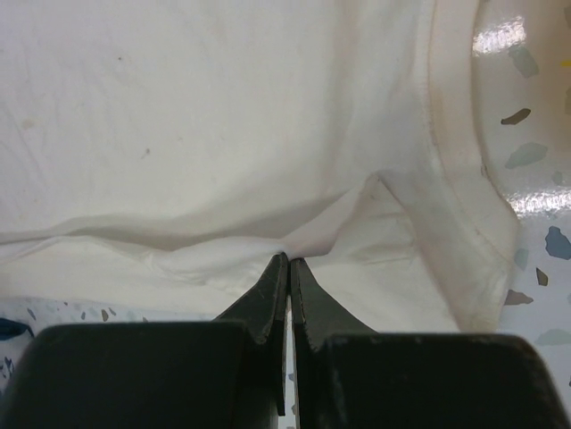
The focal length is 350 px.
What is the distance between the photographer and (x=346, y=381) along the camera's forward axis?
31mm

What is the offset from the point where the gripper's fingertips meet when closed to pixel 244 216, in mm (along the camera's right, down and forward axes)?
(-38, -21, 138)

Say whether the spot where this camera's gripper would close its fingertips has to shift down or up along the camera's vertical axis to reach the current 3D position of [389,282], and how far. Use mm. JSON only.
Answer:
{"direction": "down", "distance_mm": 27}

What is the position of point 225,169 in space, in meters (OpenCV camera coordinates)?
(-0.053, -0.040, 0.279)

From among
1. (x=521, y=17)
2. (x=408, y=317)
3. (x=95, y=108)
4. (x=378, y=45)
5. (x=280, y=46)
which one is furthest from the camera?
(x=95, y=108)

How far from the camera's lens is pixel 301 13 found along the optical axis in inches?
8.46

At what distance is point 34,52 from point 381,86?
32.1 cm

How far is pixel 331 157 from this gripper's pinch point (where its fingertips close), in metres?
0.112

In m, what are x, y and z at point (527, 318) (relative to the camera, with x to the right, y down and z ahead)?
(0.151, 0.063, 0.224)

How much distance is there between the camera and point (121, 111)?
302 mm

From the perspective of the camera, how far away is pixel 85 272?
0.414 meters

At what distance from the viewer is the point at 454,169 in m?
0.211

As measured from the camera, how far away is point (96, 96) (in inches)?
12.11

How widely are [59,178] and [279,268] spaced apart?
355 mm

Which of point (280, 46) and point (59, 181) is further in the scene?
point (59, 181)

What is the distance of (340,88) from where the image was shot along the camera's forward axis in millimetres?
221

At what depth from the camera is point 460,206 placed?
0.710 ft

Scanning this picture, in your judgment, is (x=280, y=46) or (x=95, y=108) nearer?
(x=280, y=46)

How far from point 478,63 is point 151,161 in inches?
10.13

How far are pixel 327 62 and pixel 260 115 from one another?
0.196ft

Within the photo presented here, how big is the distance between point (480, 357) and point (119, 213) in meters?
0.371

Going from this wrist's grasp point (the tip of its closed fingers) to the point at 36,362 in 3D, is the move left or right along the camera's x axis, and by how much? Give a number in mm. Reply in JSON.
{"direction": "left", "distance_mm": 22}

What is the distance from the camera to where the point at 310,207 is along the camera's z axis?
260mm

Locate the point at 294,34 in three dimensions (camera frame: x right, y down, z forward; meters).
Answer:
(0.001, -0.117, 0.221)

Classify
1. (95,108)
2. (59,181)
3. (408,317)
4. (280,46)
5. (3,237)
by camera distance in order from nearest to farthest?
(280,46) → (408,317) → (95,108) → (59,181) → (3,237)

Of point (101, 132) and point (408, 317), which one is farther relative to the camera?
point (101, 132)
